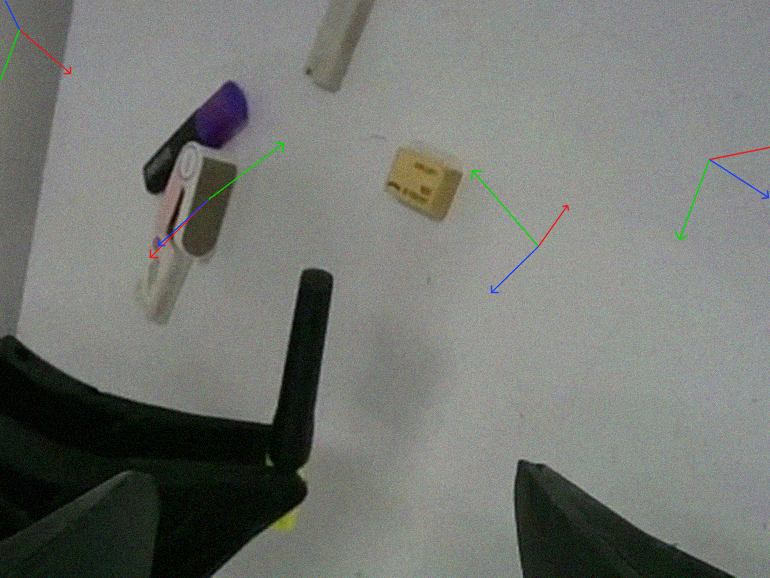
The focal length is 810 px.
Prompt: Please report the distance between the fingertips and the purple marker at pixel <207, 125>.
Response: Something like 381 mm.

